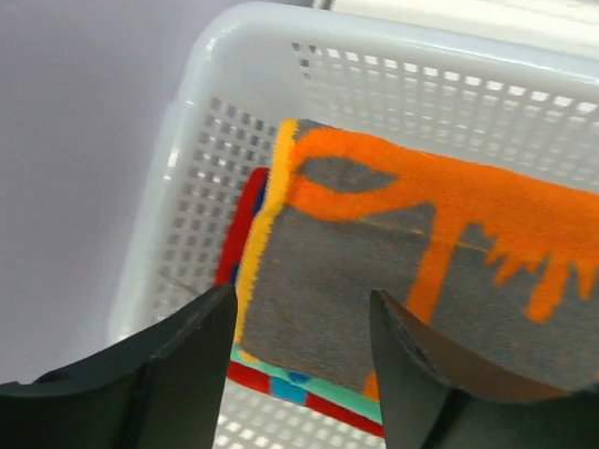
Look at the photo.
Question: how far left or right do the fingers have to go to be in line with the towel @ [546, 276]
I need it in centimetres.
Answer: 10.6 cm right

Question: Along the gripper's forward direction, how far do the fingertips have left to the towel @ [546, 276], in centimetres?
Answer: approx. 3.1 cm

